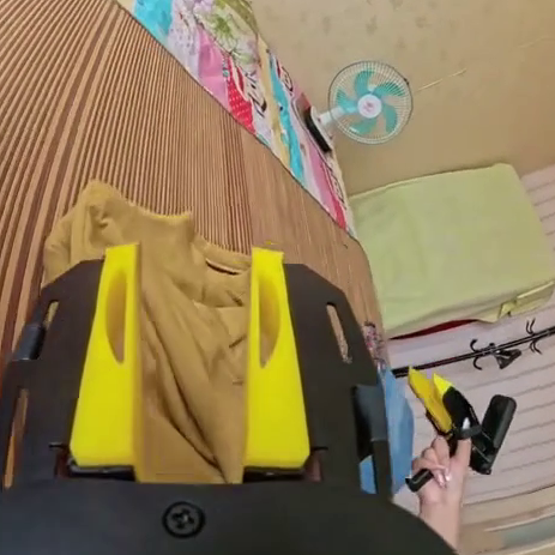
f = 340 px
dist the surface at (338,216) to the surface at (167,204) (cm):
100.8
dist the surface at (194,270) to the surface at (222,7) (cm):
96.7
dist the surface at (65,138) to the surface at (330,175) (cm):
131.8
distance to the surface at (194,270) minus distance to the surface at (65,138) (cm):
14.1
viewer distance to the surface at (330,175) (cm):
149.4
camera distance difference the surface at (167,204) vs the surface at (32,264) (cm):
20.2
